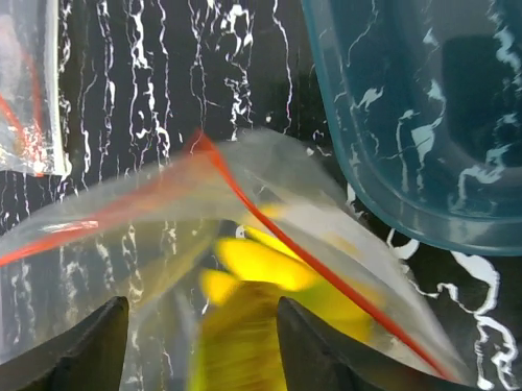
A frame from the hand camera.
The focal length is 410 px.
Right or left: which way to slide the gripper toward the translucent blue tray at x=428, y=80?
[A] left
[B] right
[B] right
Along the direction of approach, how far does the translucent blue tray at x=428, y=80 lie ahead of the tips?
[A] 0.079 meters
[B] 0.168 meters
[B] 0.168 meters
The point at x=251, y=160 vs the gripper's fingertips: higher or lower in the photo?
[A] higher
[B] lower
[A] higher
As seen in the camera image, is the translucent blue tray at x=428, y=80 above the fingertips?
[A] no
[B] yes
[B] yes
